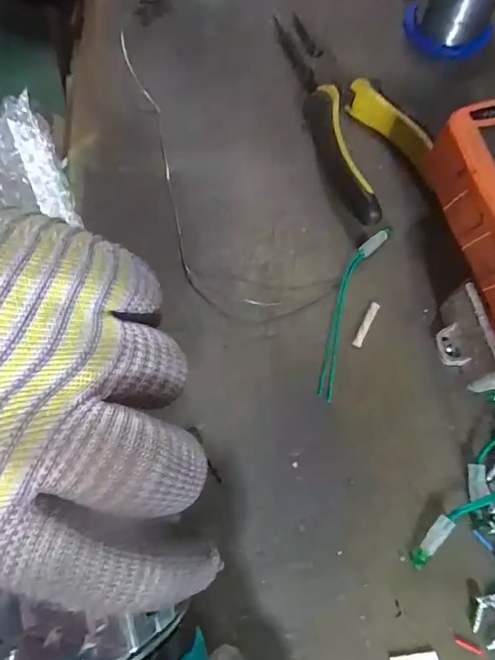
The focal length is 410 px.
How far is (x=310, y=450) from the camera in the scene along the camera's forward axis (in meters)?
0.202

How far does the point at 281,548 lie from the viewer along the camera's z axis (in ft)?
0.609

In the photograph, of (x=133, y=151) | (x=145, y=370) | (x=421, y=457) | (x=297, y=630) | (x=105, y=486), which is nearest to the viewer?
(x=105, y=486)

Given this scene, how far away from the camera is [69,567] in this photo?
9.3cm

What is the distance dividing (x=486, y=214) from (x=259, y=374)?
128 mm

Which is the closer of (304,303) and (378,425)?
(378,425)

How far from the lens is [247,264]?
9.23 inches

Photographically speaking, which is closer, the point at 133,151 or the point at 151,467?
the point at 151,467

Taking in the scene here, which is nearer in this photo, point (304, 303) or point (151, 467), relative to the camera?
point (151, 467)

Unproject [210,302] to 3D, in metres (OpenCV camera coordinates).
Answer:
(-0.020, -0.015, 0.228)

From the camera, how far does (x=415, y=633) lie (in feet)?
0.572

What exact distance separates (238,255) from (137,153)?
3.65 inches

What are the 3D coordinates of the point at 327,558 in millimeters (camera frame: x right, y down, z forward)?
(36, 103, 185)

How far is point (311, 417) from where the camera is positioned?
20.8 centimetres

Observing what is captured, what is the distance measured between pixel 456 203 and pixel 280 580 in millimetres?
190

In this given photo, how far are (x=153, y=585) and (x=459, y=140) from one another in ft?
0.695

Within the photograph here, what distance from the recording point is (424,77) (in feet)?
0.956

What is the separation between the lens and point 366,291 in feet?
0.750

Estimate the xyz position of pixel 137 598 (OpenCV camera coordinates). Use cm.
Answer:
(-2.7, 6.6, 10.1)

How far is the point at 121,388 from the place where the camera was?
10.2 centimetres

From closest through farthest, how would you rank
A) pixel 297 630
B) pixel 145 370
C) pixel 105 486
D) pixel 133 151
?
1. pixel 105 486
2. pixel 145 370
3. pixel 297 630
4. pixel 133 151

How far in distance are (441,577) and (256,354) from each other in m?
0.132

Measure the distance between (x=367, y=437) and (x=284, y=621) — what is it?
0.291ft
